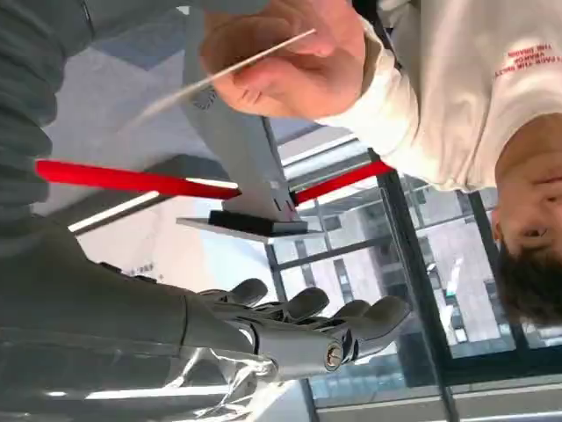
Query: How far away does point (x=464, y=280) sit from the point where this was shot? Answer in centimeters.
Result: 265.2 cm
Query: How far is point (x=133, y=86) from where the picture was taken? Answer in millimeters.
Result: 2081 mm
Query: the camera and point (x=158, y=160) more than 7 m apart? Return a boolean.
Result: false
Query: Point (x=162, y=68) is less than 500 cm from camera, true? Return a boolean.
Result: true
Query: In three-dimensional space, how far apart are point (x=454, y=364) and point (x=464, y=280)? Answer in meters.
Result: 0.597 m
